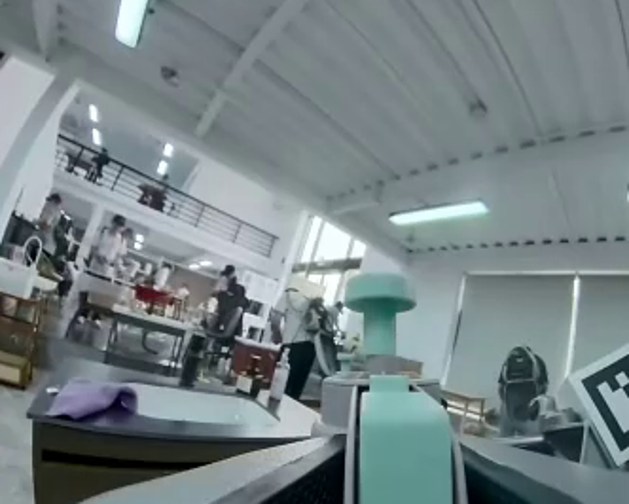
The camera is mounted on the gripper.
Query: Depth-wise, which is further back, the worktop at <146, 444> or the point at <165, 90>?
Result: My answer is the point at <165, 90>.
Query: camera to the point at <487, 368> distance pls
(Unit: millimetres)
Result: 3425 millimetres from the camera.
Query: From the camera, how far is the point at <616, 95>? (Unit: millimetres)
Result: It's roughly 1145 millimetres from the lens.
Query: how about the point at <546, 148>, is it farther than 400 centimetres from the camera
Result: no
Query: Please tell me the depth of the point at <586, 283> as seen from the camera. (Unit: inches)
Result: The depth is 106.5 inches.
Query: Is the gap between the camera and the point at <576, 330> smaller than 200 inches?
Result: yes
